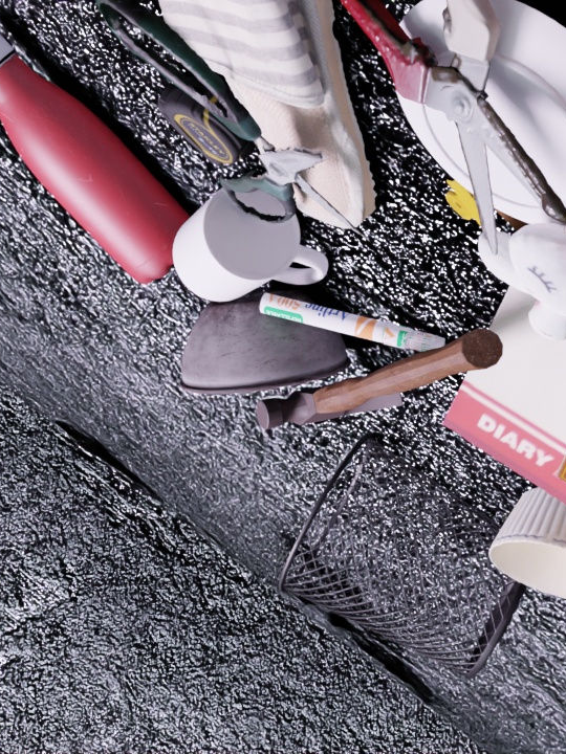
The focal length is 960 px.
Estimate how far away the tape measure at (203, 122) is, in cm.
64.1
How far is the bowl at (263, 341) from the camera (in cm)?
80.9
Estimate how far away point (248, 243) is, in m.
0.70
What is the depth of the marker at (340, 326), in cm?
74.0
